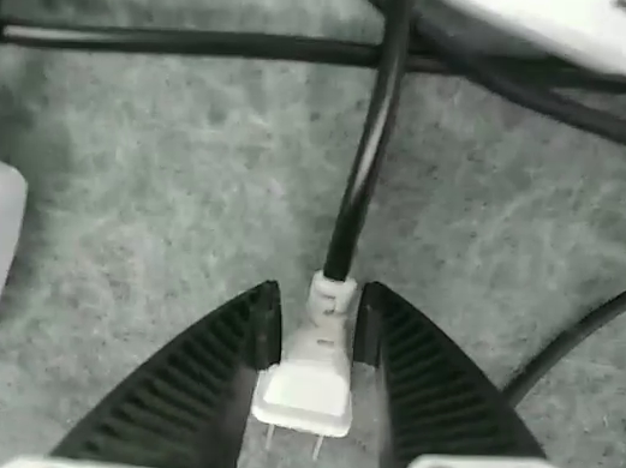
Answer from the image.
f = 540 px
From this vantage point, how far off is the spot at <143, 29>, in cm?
Approximately 10.5 centimeters
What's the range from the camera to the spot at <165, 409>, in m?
Approximately 0.091 meters
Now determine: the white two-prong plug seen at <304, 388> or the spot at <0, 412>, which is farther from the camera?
The spot at <0, 412>
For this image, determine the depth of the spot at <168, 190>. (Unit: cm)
Approximately 12.5 centimeters
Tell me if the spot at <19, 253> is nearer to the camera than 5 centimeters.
No
